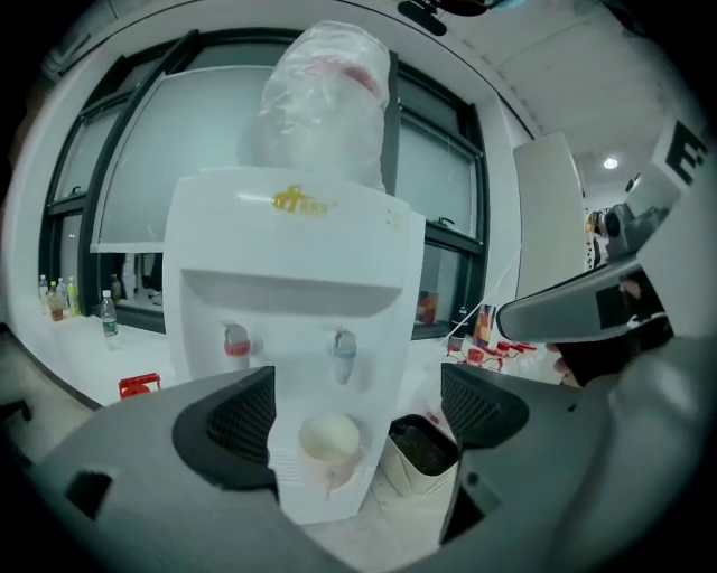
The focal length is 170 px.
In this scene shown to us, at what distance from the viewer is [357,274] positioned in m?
0.171

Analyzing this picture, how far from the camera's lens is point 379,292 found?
211mm

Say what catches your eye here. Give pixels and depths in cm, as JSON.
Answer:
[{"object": "red tap", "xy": [235, 343], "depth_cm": 12.9}, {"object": "blue tap", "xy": [343, 345], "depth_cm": 15.9}]

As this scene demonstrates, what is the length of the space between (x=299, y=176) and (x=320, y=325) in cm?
16.5

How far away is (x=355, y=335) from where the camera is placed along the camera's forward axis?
0.216m

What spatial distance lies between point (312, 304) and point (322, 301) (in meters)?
0.013

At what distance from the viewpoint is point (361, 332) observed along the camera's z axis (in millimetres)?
218

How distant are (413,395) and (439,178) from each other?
1.257 metres

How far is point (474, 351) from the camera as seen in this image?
548 millimetres

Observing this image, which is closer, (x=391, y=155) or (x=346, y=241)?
(x=346, y=241)

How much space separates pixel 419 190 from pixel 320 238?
40.31 inches

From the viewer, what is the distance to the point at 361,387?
228 millimetres

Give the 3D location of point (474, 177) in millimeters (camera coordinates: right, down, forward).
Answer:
(913, -869, 1057)

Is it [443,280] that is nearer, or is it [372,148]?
[372,148]

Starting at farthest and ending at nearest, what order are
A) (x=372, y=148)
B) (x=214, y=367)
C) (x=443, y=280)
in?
(x=443, y=280) > (x=372, y=148) > (x=214, y=367)

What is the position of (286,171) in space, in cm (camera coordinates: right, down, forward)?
(-7.0, -10.9, 13.6)

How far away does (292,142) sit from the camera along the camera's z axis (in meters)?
0.181

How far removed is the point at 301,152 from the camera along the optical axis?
191 mm
